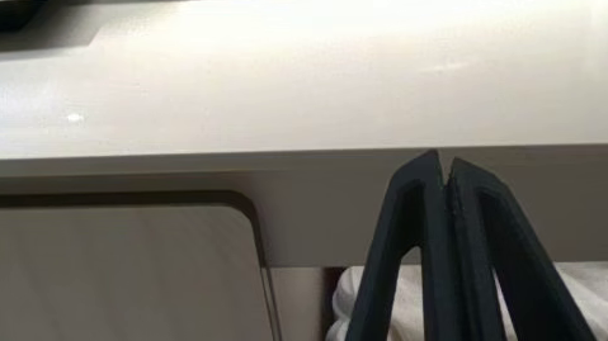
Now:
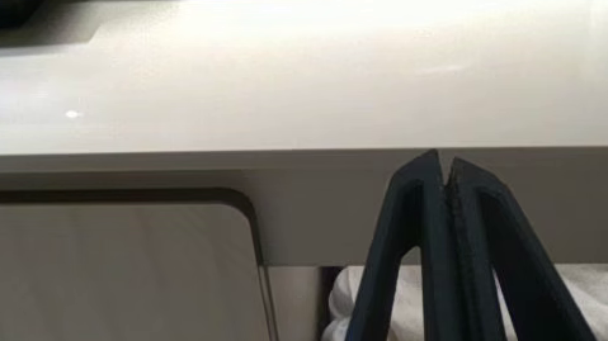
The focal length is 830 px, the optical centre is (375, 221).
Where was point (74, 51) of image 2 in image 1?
[75, 54]
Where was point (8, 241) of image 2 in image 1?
[10, 245]
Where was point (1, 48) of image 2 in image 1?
[2, 52]
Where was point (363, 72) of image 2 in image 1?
[364, 72]
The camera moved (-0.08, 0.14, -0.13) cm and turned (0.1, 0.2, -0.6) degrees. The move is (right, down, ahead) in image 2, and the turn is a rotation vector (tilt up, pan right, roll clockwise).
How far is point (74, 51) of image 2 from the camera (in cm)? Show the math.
In image 1: (75, 54)
Lens distortion: small
Corrected for the turn = (75, 54) rotated by (-0.1, -0.2, 0.6) degrees = (74, 52)
Disparity in y = 52 - 51 = 1 px, too small to triangulate
Depth by eye: about 60.5 cm
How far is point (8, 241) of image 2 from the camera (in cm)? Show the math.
In image 1: (10, 245)
Lens distortion: small
Corrected for the turn = (10, 245) rotated by (-0.1, -0.2, 0.6) degrees = (6, 243)
Disparity in x = 6 - 8 = -2 px, too small to triangulate
Depth by eye: about 54.0 cm
